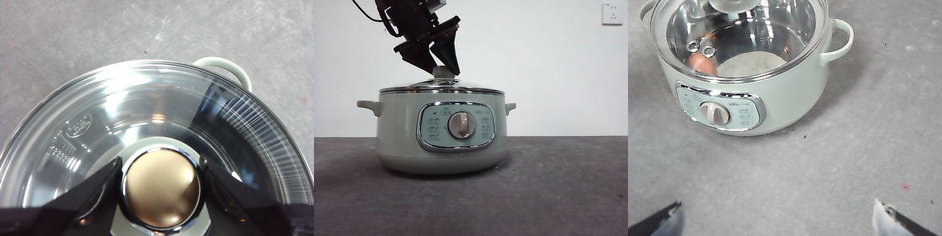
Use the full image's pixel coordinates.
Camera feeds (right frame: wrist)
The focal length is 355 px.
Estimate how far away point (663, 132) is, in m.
0.543
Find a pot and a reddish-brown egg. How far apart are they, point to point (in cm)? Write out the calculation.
Pot: pixel (764, 103), depth ≈ 45.0 cm
Reddish-brown egg: pixel (703, 63), depth ≈ 52.1 cm
Gap across the image ≈ 11.4 cm
Depth gap = 52.1 − 45.0 = 7.1 cm
Straight-line distance = √(gap across the image² + depth gap²) = √(11.4² + 7.1²) = 13.4 cm
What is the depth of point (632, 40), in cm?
65.1
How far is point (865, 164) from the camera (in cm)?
50.1
